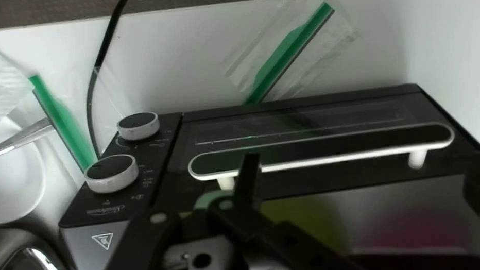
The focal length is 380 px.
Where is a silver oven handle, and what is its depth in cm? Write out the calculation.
Position in the image: (417, 139)
Edge pixels: (189, 171), (451, 142)
Span in pixels = √((451 - 189)² + (171 - 142)²) = 264 px
Actual span ≈ 20.0 cm
Distance = focal length · actual span / span in pixels = 380 · 20.0 / 264 = 28.8 cm
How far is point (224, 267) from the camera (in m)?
0.117
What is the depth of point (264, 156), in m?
0.288
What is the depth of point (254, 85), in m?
0.482
